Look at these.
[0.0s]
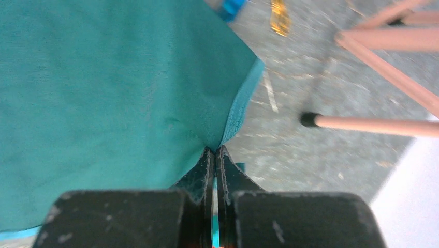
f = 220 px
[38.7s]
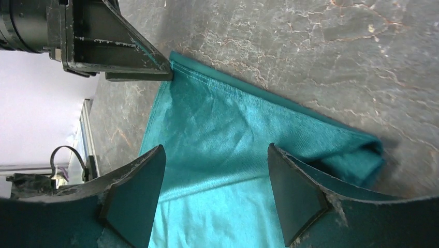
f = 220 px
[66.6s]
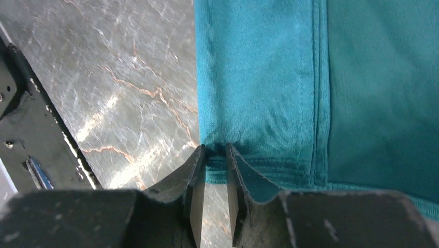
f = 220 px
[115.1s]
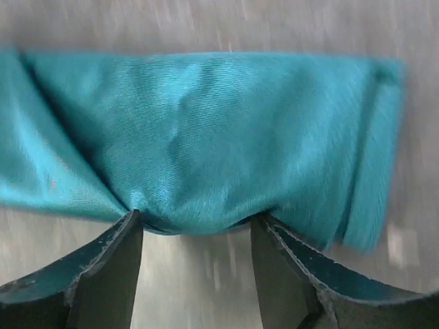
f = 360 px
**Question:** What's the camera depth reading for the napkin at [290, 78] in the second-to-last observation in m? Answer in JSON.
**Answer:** {"estimate_m": 0.129}

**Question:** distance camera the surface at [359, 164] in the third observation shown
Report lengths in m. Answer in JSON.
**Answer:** {"estimate_m": 0.124}

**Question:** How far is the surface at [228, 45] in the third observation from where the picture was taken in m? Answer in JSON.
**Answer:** {"estimate_m": 0.141}

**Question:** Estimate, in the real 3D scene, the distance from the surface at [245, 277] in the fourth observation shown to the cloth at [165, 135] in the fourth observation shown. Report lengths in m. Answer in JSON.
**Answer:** {"estimate_m": 0.072}

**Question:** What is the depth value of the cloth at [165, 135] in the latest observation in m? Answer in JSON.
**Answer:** {"estimate_m": 0.159}

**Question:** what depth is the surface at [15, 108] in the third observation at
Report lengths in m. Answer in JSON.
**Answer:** {"estimate_m": 0.247}

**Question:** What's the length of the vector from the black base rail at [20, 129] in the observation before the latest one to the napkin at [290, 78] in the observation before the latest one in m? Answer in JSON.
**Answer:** {"estimate_m": 0.289}

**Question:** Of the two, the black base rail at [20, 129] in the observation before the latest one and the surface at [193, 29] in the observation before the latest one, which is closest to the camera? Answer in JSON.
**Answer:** {"estimate": "surface at [193, 29] in the observation before the latest one"}

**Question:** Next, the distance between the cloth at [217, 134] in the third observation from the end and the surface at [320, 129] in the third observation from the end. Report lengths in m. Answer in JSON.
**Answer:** {"estimate_m": 0.090}

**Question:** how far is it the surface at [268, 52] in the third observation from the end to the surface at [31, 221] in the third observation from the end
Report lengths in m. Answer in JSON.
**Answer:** {"estimate_m": 0.161}

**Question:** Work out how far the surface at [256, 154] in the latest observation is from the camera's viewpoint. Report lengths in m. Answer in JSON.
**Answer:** {"estimate_m": 0.149}

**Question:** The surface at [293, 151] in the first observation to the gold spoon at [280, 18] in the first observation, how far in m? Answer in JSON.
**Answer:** {"estimate_m": 0.173}

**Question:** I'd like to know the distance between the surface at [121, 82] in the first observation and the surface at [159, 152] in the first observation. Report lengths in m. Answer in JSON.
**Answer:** {"estimate_m": 0.077}

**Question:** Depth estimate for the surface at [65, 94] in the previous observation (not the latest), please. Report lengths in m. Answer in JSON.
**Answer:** {"estimate_m": 0.216}

